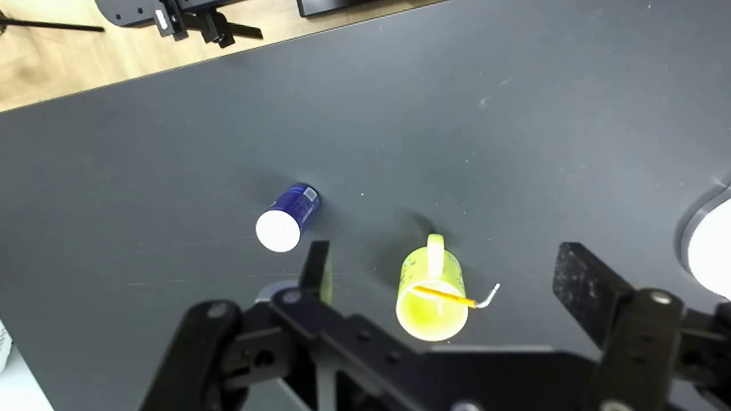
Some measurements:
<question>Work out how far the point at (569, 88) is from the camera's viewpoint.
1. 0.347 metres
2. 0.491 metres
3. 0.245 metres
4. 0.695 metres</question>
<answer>2</answer>
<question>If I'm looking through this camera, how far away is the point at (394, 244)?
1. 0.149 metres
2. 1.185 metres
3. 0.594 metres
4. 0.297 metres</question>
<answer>3</answer>
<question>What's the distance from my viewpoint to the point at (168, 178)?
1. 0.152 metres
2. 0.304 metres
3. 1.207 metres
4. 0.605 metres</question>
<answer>4</answer>
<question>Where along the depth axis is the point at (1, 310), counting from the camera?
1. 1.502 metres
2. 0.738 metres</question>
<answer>2</answer>
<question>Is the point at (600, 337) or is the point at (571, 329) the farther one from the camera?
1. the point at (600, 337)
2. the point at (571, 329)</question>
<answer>2</answer>
